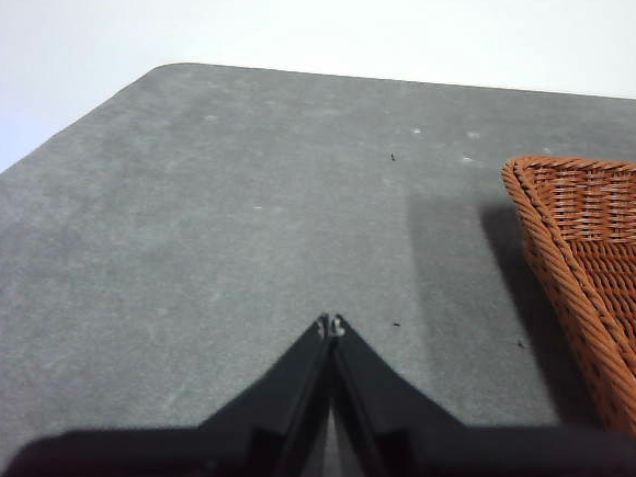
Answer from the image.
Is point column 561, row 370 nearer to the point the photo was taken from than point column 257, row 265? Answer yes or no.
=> Yes
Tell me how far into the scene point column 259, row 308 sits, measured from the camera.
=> Approximately 307mm
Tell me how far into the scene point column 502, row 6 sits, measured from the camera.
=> Approximately 660mm
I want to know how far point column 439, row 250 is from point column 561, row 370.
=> Approximately 120mm
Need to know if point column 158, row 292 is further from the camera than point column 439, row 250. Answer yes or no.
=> No
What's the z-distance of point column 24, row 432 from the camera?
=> Approximately 233mm
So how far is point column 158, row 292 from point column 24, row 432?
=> Approximately 105mm
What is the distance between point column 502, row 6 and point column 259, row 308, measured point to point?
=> Approximately 576mm
